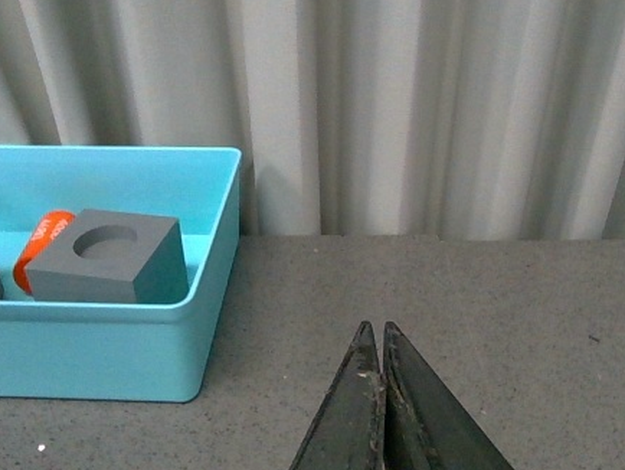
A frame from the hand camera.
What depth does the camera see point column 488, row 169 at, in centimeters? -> That's 59.5 centimeters.
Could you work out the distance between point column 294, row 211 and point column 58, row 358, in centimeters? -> About 28.3 centimeters, straight-line.
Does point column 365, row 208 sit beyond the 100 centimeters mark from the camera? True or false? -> false
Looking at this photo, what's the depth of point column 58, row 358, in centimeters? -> Around 40.2 centimeters.
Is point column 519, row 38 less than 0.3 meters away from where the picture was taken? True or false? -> false
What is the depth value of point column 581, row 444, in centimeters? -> 39.7 centimeters, roughly.
